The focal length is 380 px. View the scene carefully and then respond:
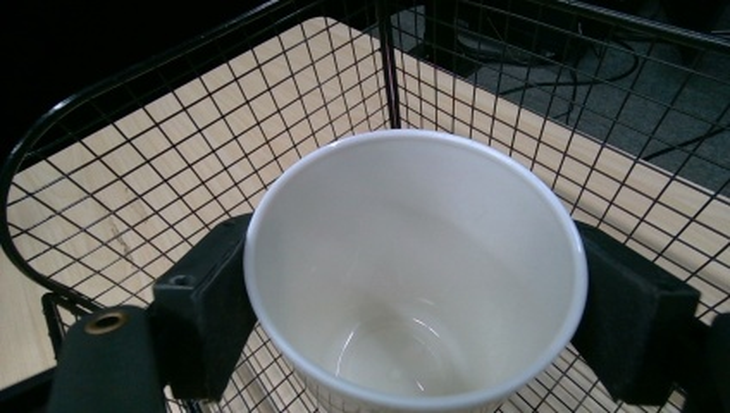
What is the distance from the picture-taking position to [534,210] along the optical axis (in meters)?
0.081

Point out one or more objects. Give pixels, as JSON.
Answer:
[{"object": "white cup", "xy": [414, 277]}]

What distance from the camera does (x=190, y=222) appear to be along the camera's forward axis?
1.018 ft

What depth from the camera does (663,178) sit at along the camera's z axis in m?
0.270

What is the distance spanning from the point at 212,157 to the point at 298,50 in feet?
0.609

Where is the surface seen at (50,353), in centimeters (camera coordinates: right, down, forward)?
(-21.5, 10.1, 25.5)

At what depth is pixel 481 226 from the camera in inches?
3.71

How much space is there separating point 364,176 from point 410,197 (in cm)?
1.4

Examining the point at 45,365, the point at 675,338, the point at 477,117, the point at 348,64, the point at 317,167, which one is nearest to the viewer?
the point at 675,338

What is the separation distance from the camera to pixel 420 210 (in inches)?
3.91

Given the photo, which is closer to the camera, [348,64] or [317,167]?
[317,167]

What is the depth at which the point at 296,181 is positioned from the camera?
0.084 meters

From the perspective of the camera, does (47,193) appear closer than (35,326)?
No

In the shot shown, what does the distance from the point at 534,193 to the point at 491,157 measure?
12 mm

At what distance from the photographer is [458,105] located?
1.147ft

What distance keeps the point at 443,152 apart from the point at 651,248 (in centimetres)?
23.0

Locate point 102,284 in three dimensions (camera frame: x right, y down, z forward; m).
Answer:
(-0.200, 0.060, 0.284)

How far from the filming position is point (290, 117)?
0.376m
